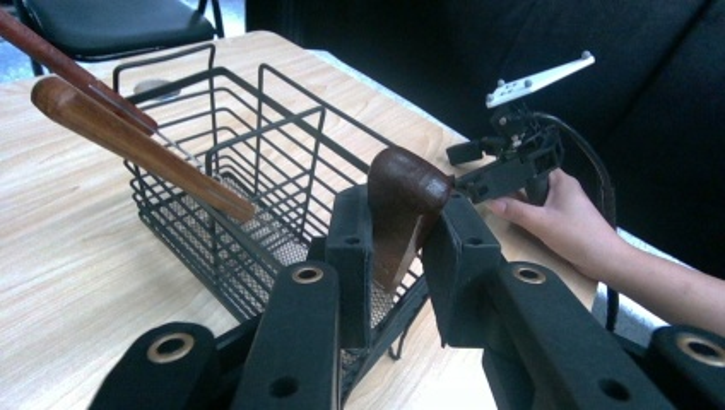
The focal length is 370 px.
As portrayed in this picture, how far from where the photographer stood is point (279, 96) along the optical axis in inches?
19.20

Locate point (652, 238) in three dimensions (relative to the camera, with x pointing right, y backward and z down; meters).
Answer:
(0.869, -1.104, 0.099)

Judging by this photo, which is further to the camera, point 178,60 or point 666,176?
point 666,176

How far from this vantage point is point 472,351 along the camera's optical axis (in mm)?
286

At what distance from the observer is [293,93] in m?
0.50

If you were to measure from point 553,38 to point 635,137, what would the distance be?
14.05 inches

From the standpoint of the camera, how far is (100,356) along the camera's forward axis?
23.0cm

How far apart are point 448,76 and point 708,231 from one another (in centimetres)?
88.1

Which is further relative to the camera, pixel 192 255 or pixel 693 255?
pixel 693 255

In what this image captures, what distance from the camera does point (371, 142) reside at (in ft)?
1.51

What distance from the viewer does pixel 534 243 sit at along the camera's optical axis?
15.26 inches

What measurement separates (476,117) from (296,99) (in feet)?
3.09

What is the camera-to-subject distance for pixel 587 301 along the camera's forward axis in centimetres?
34.8

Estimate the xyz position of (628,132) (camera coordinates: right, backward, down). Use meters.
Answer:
(0.738, -1.022, -0.203)

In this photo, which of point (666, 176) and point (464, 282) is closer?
point (464, 282)

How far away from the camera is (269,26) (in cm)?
140.2

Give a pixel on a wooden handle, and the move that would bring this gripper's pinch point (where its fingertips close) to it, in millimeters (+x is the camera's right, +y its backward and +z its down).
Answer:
(402, 209), offset (0, 25, -7)

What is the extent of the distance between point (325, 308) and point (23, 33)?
0.665 ft
